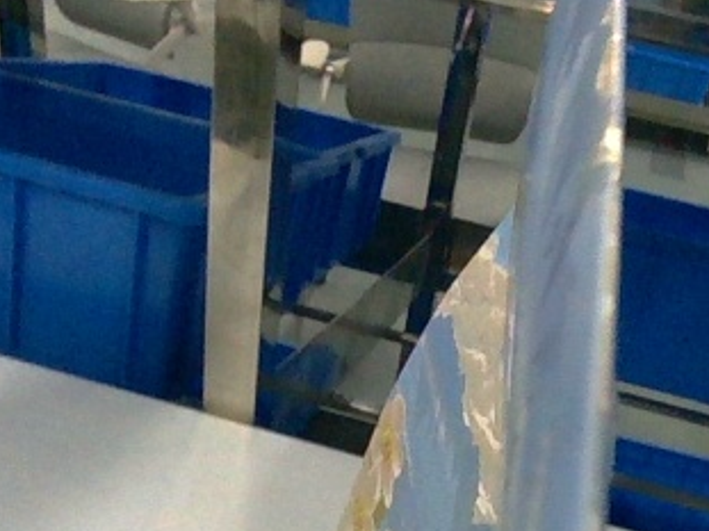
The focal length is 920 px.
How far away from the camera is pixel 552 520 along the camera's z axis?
7.7 cm

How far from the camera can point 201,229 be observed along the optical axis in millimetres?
689

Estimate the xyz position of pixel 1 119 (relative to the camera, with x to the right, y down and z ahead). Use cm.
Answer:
(-38.5, -15.6, 107.6)

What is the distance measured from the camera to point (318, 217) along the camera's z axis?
1.019 meters

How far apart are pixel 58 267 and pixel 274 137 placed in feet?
0.836

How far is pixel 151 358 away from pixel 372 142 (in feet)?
1.711

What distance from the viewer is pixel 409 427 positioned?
16.5 cm

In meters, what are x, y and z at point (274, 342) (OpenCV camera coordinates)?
(-0.052, 0.053, 0.623)

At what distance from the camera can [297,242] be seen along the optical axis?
96.7 cm

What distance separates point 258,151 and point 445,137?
0.701m

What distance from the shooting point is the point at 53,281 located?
714 mm

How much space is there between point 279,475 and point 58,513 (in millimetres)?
132

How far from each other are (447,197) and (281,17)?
0.763 meters

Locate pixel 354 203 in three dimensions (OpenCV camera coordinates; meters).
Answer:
(0.003, -0.073, 1.165)

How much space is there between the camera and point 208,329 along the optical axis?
23.67 inches

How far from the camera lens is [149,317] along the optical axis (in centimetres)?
69.8

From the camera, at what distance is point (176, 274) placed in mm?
686

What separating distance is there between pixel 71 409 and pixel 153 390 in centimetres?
10.2
